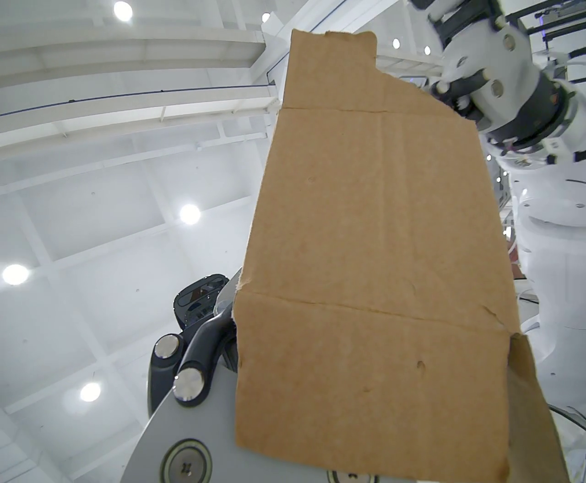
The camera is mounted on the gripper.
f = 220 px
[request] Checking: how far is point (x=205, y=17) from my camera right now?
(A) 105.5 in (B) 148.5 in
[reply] (A) 105.5 in
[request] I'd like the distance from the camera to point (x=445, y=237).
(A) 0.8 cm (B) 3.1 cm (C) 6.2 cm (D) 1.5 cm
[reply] (C) 6.2 cm
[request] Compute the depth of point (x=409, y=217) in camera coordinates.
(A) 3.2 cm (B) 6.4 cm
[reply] (B) 6.4 cm
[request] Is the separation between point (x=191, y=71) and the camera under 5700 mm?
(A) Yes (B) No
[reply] (A) Yes
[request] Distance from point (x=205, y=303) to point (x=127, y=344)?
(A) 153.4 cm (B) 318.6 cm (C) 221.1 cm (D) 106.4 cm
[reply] (B) 318.6 cm
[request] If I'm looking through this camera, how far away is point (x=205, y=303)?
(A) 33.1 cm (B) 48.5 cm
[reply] (B) 48.5 cm
